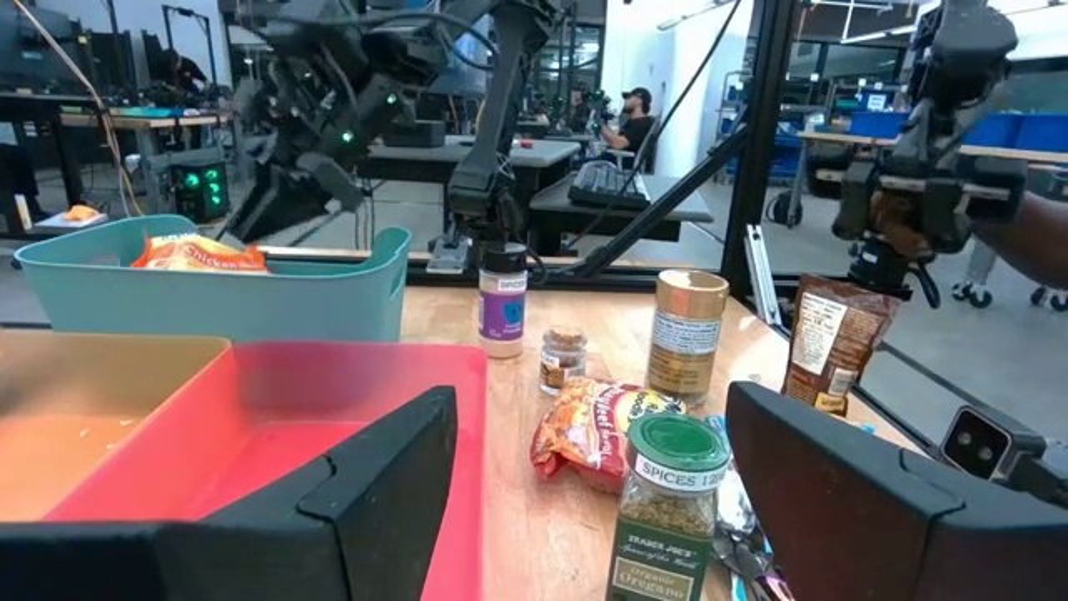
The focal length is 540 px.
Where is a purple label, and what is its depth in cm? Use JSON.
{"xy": [498, 306], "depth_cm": 53.0}
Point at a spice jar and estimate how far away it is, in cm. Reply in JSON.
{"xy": [676, 449], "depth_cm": 22.1}
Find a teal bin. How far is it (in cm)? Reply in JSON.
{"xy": [321, 301], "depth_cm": 39.0}
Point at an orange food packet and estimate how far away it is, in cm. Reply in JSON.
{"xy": [187, 251], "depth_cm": 45.2}
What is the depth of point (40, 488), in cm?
32.8
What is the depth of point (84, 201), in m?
3.813
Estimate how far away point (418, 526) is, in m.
0.083
